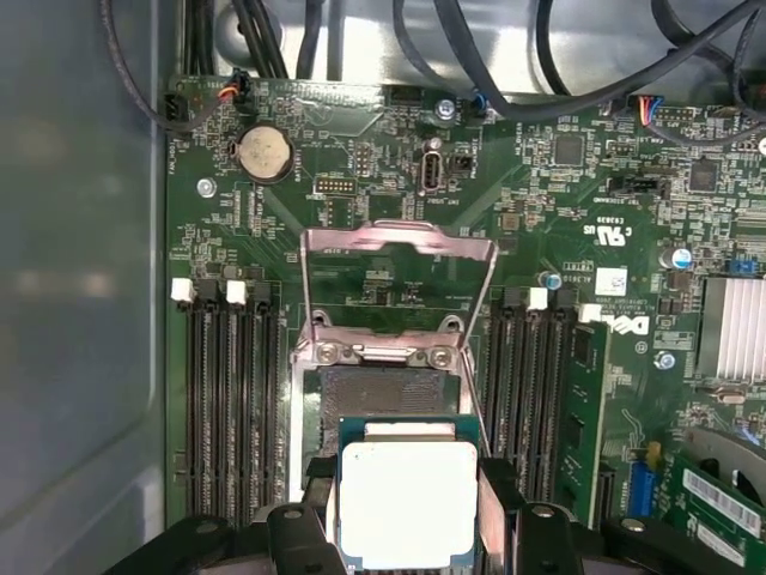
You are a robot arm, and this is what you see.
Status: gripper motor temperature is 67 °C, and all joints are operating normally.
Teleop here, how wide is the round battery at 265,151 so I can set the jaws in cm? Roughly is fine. 2 cm
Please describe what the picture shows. The picture shows a gripper holding a processor near an open socket on a green Dell motherboard, with memory slots on either side and cables running along the top.
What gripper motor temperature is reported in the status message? The reported gripper motor temperature is 67 °C.
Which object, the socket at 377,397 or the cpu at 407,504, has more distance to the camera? The socket
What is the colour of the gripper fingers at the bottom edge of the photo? The gripper fingers are black.
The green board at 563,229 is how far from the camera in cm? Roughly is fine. 20 cm
